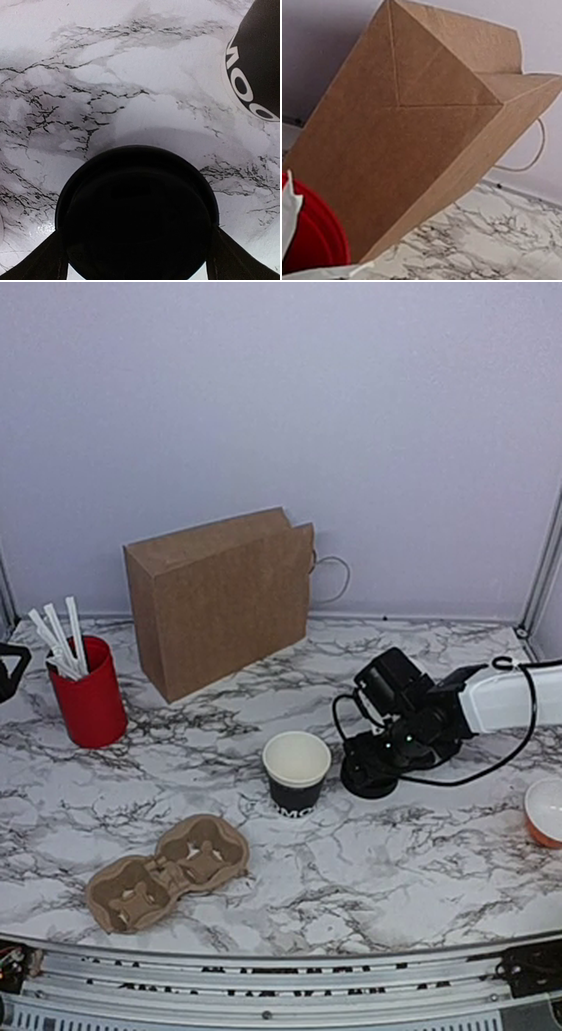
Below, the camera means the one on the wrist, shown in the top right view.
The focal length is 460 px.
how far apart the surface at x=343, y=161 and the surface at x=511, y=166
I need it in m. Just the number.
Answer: 0.520
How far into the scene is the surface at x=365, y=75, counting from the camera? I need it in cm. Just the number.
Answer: 35.2
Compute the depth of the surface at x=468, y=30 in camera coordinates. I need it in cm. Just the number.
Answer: 43.3
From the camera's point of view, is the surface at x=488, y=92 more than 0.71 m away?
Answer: Nope.
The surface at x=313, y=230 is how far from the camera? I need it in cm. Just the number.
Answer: 28.9
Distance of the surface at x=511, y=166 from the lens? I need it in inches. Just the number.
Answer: 33.1
